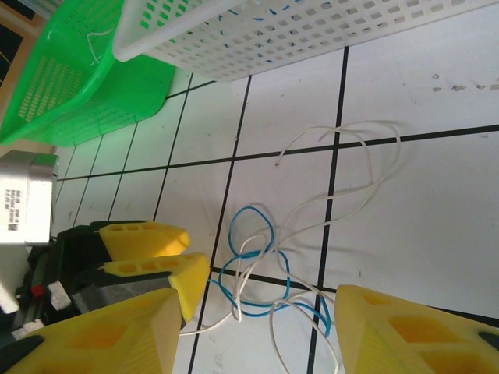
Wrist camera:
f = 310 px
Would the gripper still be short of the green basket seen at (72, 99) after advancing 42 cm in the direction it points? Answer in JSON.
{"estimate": false}

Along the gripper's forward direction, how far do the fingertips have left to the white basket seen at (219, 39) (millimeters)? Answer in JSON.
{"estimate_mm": 188}

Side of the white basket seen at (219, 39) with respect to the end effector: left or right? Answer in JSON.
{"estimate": "left"}

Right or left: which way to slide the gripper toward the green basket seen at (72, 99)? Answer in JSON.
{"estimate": "left"}

